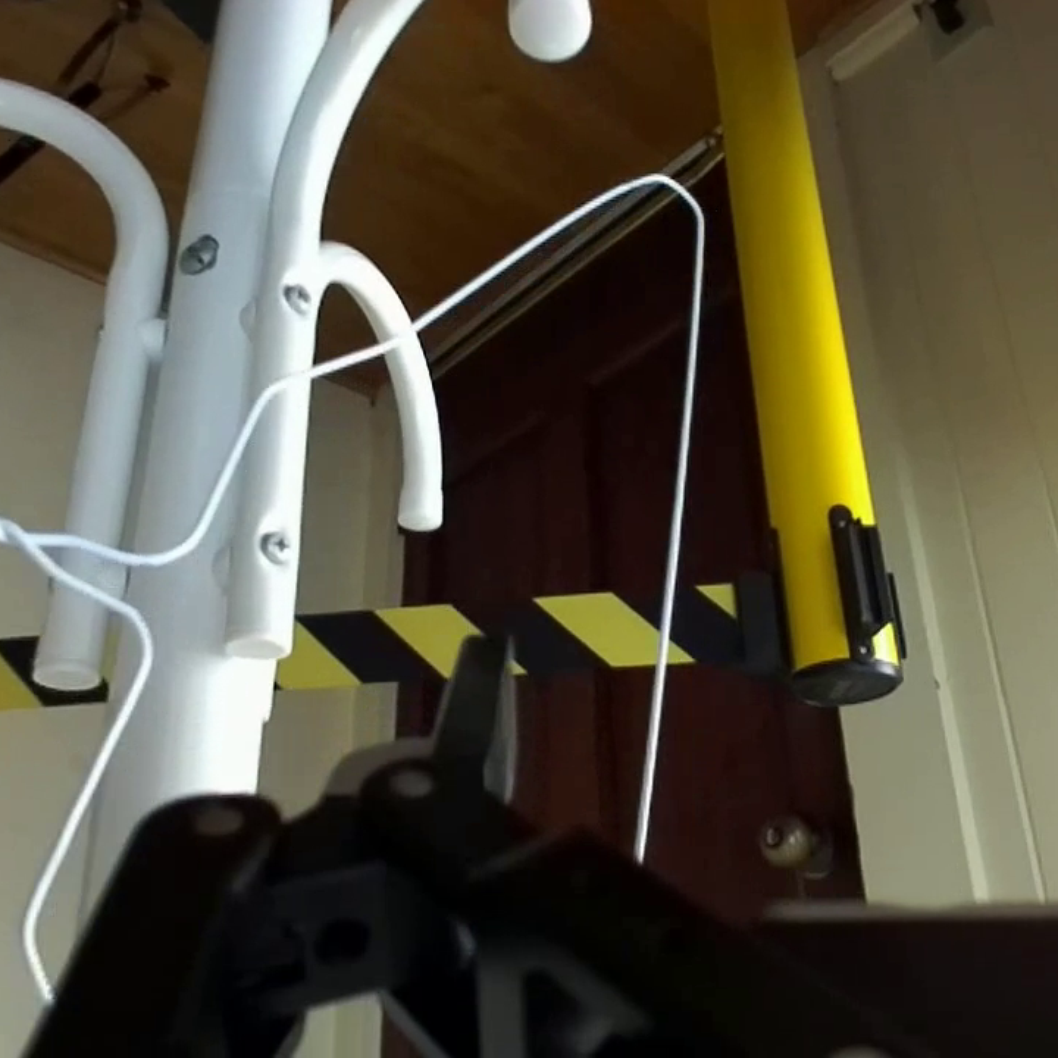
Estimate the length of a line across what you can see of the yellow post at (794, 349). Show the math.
True span ≈ 6.2 cm
Edges: (750, 356), (842, 343)
Span in the image = √((842 − 750)² + (356 − 343)²) = 93 px
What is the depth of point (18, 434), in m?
1.655
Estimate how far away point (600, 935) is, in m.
0.085
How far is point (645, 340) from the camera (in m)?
1.662
